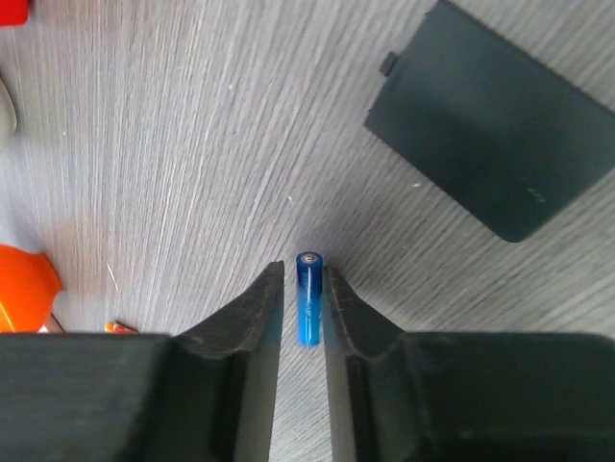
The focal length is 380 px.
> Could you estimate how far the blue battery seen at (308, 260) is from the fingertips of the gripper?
0.9 centimeters.
